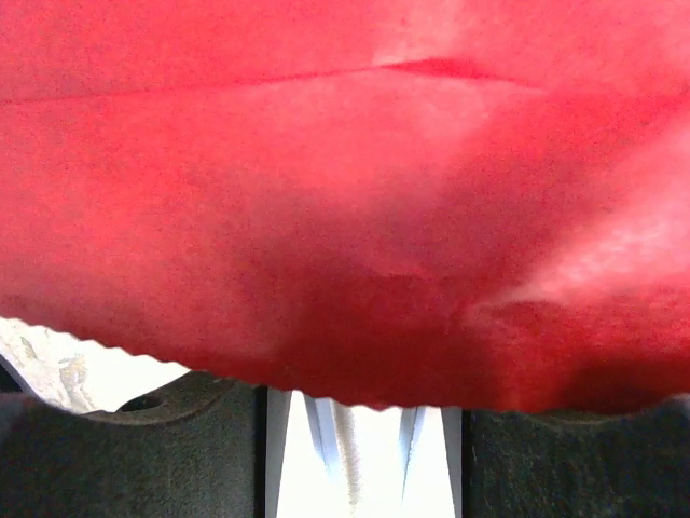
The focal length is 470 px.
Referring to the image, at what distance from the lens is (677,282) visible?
0.07m

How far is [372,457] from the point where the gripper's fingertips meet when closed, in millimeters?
53

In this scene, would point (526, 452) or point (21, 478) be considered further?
point (526, 452)

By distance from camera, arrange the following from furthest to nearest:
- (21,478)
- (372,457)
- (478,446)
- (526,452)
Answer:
(372,457) > (478,446) > (526,452) > (21,478)

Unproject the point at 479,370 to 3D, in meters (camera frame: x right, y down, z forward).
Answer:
(0.022, 0.019, 0.076)

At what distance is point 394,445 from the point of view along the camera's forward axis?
0.16 m

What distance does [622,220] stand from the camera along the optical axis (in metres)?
0.07

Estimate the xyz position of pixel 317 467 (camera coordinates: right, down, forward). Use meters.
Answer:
(-0.010, 0.076, 0.168)

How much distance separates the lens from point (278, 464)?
4.43 inches

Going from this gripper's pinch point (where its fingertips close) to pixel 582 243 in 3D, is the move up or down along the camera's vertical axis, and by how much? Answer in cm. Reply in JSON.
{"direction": "up", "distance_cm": 2.0}

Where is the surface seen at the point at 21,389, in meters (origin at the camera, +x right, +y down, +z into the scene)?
(-0.122, 0.049, 0.180)

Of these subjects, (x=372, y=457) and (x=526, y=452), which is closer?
(x=526, y=452)

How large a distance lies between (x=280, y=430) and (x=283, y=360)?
0.123ft

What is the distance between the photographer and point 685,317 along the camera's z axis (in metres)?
0.07

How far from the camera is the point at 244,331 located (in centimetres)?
8.6

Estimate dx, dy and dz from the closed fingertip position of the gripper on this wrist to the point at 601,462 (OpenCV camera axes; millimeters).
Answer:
(19, 3, -104)

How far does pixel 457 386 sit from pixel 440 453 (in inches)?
3.79

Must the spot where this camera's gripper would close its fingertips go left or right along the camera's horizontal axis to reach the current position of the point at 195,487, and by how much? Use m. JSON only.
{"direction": "left", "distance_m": 0.027}

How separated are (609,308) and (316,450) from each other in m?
0.12

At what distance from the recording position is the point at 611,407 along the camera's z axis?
7.2 cm

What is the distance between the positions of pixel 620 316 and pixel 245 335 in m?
0.06

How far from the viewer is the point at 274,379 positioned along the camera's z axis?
86 mm

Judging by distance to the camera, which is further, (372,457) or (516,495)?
(372,457)

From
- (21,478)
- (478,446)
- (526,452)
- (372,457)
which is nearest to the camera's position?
(21,478)

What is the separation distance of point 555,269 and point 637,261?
0.039 ft

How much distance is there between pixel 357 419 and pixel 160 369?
73 mm

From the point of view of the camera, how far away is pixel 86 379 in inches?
6.91
